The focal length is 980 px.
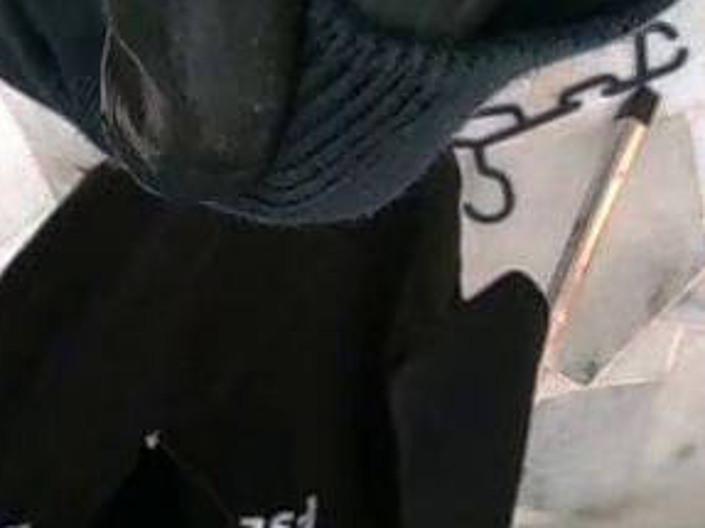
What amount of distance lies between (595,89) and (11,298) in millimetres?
520

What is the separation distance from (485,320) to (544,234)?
17.80 inches

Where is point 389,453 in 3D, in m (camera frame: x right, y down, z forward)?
(0.017, 0.090, 0.472)

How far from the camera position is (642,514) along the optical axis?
1.130m

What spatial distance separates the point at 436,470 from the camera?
17.74 inches

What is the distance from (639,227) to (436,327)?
0.471 metres

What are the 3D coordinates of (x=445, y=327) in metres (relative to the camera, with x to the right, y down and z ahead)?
(0.047, 0.032, 0.507)

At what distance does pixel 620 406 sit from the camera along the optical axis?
3.425 ft

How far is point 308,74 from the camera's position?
0.068 metres

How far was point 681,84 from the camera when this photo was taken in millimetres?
849

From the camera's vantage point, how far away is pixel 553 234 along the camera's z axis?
936 mm

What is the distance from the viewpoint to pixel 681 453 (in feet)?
3.516

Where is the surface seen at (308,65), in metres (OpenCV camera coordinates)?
(-0.003, -0.014, 0.067)

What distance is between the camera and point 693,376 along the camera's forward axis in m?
1.014

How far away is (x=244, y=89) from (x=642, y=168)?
871 millimetres

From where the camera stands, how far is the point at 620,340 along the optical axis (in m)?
0.999
